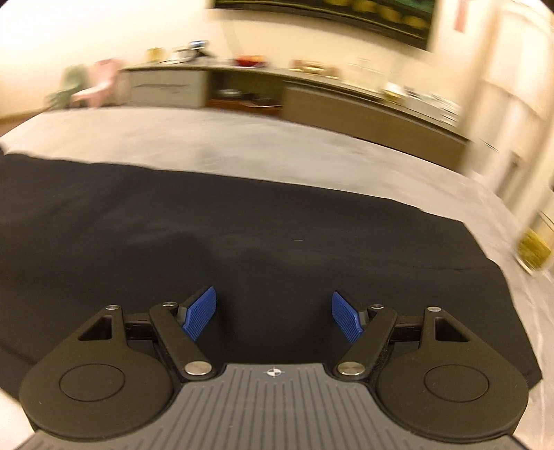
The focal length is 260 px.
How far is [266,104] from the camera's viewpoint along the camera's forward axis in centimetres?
145.1

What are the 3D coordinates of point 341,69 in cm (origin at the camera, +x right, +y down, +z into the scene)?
(43.4, -107.3, 141.5)

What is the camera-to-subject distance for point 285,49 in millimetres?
1391

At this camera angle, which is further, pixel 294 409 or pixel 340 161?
pixel 340 161

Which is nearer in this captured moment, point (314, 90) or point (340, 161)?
point (340, 161)

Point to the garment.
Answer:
[242, 225]

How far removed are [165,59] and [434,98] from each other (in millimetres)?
1942

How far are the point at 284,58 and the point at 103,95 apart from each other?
4.750 ft

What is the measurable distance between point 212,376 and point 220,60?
1.822m

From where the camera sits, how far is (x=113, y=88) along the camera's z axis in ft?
5.416

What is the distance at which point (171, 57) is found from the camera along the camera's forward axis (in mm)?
1490

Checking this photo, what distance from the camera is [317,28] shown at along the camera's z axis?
1258 mm

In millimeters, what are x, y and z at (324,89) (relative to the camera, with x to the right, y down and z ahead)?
(274, -804, 1275)

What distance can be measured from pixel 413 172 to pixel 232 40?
5.355 ft

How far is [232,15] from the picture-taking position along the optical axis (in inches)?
49.44

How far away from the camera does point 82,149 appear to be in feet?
1.084

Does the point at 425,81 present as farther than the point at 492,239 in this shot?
Yes

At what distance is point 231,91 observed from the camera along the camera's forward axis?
1457mm
